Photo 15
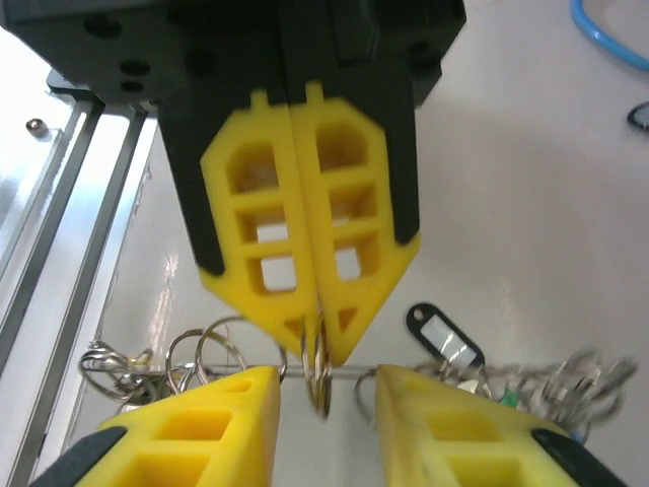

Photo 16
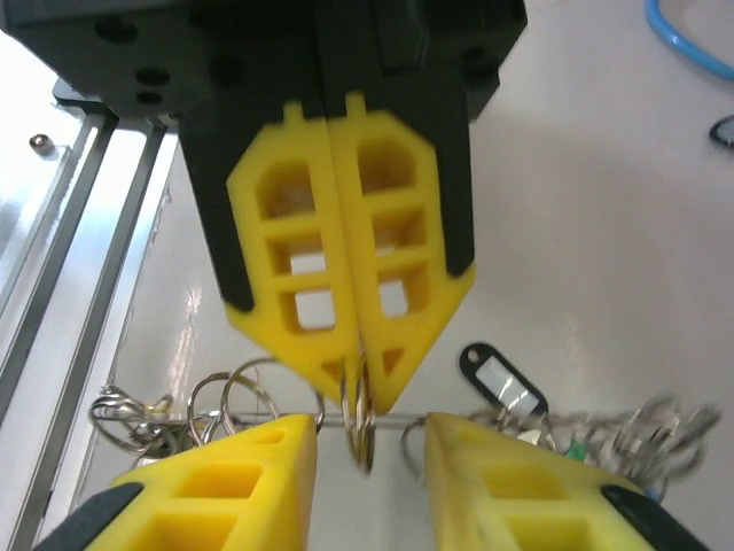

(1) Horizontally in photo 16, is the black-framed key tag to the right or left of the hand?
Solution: Right.
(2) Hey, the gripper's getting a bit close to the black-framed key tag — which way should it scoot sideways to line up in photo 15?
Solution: Right.
